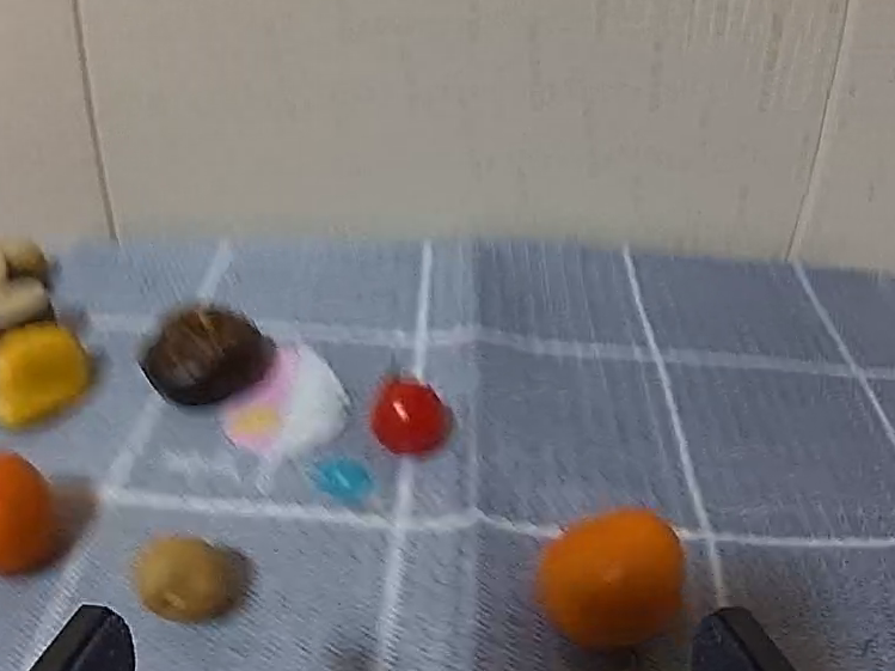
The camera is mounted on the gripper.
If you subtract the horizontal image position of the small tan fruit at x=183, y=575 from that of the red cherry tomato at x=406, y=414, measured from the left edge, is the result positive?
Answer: yes
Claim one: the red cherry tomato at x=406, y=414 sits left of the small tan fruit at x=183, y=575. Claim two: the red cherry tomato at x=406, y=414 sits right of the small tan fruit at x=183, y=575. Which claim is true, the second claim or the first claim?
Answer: the second claim
